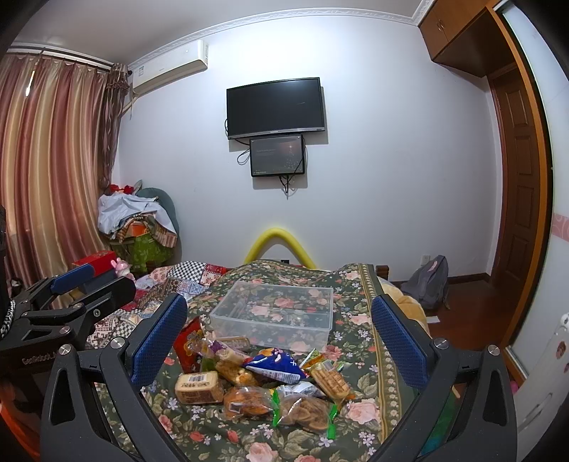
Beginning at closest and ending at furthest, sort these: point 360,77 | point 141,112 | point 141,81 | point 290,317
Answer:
point 290,317 → point 360,77 → point 141,81 → point 141,112

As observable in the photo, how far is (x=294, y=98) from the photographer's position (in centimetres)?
136.6

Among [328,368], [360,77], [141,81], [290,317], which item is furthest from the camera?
[141,81]

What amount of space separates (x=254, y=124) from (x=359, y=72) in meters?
0.943

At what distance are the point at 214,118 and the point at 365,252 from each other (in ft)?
5.356

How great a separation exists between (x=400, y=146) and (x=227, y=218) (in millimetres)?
1493

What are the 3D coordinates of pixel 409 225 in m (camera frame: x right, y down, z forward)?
(1.038, -0.081, 1.526)

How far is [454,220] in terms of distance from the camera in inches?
56.33

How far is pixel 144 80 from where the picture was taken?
1414 millimetres

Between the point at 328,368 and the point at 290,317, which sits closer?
the point at 328,368

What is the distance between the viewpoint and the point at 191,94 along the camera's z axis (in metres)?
1.539

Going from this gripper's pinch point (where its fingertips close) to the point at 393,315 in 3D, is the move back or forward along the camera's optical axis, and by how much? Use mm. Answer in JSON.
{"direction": "back", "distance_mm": 38}

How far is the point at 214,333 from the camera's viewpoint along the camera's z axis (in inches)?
19.04

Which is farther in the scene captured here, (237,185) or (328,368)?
(237,185)

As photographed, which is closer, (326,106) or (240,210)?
(326,106)

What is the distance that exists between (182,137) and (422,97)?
6.757 ft

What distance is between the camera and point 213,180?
66.93 inches

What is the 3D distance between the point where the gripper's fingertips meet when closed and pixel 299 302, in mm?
439

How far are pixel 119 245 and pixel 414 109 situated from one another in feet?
8.555

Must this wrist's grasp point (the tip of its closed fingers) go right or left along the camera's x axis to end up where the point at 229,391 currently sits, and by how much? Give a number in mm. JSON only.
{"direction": "left", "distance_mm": 78}

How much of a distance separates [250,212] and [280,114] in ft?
2.584

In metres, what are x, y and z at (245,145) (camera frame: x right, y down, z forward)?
(-0.255, -0.699, 1.588)

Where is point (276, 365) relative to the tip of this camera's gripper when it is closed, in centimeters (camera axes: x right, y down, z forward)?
(-0.3, 17.4, 18.3)

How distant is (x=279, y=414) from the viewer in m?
0.221

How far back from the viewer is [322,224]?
1.643 m

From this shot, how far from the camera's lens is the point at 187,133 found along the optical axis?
163.8cm

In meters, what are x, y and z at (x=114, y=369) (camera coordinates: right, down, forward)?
(-0.056, 0.046, 0.049)
